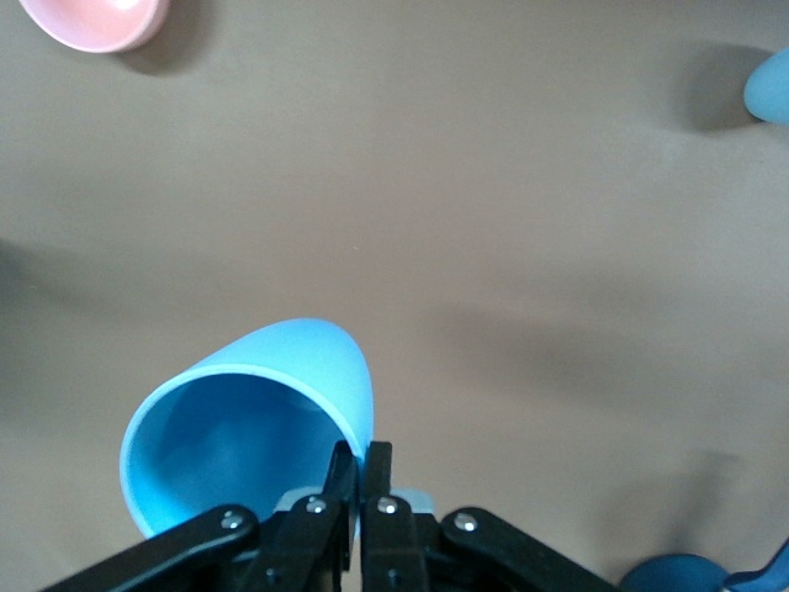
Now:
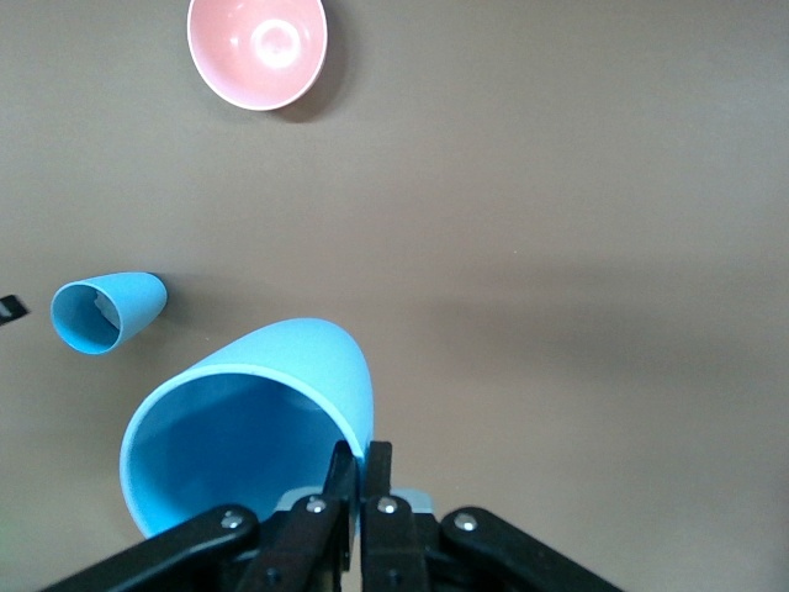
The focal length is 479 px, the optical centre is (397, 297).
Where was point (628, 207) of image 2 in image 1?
[471, 222]
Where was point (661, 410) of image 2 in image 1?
[484, 428]
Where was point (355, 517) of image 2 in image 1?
on the gripper
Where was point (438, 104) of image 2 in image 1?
[290, 81]
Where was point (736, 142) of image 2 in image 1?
[581, 175]
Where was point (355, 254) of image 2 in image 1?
[194, 224]
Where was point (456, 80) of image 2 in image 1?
[311, 60]
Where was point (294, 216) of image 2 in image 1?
[133, 174]
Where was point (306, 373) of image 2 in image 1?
moved
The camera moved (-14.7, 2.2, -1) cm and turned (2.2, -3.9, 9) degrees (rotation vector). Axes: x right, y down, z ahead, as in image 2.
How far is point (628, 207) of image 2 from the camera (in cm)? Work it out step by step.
Same point in image 1: (471, 222)
Lens distortion: small
Without the rotation = (471, 222) rotated by (-2.2, 3.9, -9) degrees = (493, 227)
Shift in x = 493 − 628 = -135 px
Pixels from centre = 493 − 397 = 96 px
Depth = (focal length × move right − pixels from centre × move ahead) / shift = (479 × (-14.7) − 96 × (-1)) / (-135) = (-7041.3 − (-96)) / (-135) = -6945.3 / (-135) = 51.4 cm
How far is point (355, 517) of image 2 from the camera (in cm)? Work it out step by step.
Same point in image 1: it moves with the camera, so can't triangulate
Depth ≈ 14.0 cm
